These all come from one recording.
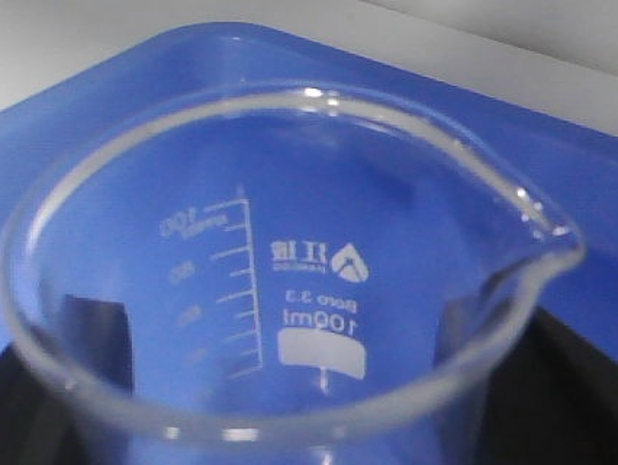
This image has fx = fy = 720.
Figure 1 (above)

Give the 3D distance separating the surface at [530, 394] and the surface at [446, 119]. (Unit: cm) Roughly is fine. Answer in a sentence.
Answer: A string stretched from the surface at [530, 394] to the surface at [446, 119] would measure 18 centimeters.
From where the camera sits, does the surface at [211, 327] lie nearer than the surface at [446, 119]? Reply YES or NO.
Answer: YES.
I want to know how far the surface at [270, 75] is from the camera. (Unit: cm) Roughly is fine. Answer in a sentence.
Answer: The surface at [270, 75] lies at roughly 29 centimeters from the camera.
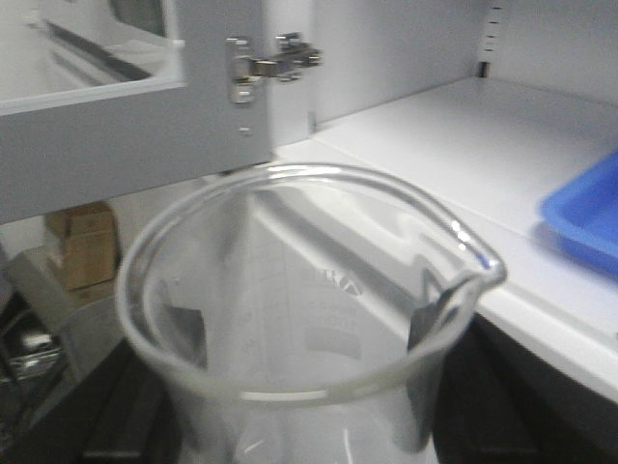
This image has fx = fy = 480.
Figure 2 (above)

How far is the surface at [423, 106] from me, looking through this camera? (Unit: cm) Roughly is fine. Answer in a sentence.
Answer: From where the picture was taken, the surface at [423, 106] is about 65 centimeters away.
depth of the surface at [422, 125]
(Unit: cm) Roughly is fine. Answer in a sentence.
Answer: In this image, the depth of the surface at [422, 125] is roughly 59 centimeters.
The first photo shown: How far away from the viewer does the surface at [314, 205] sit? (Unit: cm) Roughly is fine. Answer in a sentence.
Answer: Relative to the camera, the surface at [314, 205] sits at a depth of 12 centimeters.
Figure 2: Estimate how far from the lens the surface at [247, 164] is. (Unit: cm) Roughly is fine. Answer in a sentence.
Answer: In camera coordinates, the surface at [247, 164] has a depth of 50 centimeters.
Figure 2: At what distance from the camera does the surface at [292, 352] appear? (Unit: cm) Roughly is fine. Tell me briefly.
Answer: The surface at [292, 352] is at a depth of 13 centimeters.
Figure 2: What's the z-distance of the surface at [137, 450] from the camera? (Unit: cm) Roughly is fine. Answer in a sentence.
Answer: From the lens, the surface at [137, 450] is about 7 centimeters away.
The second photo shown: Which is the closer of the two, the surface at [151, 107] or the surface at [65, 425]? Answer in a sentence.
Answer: From the camera's viewpoint, the closer of the surface at [151, 107] and the surface at [65, 425] is the surface at [65, 425].
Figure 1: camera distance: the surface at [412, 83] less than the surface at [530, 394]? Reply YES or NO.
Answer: NO.
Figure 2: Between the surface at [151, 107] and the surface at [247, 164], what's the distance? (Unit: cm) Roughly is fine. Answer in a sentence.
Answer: distance from the surface at [151, 107] to the surface at [247, 164] is roughly 12 centimeters
